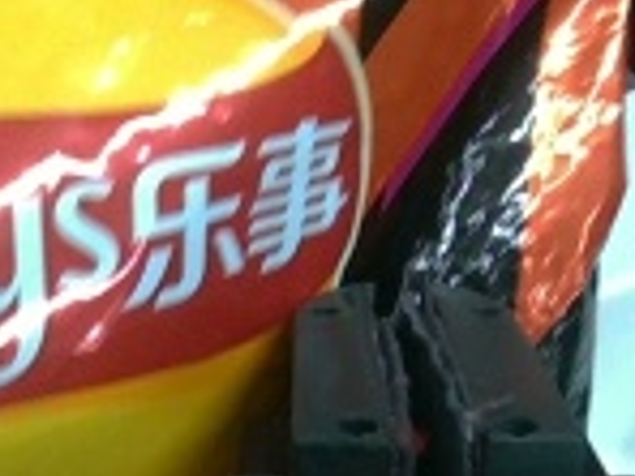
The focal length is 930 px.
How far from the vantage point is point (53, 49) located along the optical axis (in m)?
0.089

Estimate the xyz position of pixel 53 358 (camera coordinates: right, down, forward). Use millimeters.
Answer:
(-26, 12, 91)

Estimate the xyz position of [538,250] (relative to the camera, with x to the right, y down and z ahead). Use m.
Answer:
(0.028, 0.002, 0.121)

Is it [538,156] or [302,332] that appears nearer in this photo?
[302,332]

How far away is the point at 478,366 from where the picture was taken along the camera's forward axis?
0.292 ft

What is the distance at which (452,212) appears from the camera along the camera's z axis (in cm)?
11.5

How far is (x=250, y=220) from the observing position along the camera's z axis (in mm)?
98

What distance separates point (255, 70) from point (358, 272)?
0.027 m

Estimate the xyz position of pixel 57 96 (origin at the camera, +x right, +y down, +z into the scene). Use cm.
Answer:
(-2.5, -1.3, 8.9)

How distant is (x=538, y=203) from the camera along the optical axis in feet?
0.392

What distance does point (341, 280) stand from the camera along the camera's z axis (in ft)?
0.357

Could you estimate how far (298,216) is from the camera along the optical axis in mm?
101

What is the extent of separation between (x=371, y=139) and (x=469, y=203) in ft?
0.059

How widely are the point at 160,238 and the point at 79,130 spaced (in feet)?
0.043

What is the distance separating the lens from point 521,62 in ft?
0.379

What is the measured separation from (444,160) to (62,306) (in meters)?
0.048

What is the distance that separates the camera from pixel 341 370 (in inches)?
3.51

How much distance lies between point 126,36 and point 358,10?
0.025 meters

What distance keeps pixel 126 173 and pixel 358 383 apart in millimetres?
31

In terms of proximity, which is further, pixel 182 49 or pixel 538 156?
pixel 538 156
